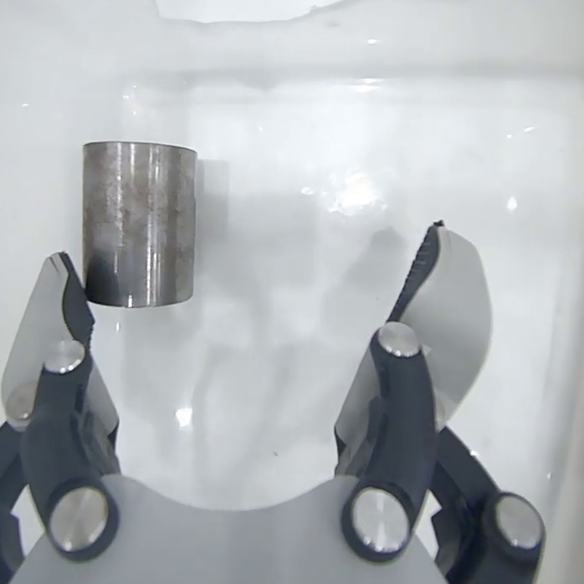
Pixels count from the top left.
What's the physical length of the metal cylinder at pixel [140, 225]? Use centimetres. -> It's 5.0 centimetres long.
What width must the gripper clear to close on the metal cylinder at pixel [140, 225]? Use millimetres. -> Just about 35 millimetres.
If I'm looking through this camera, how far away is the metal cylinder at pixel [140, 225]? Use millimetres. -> Estimated at 121 millimetres.
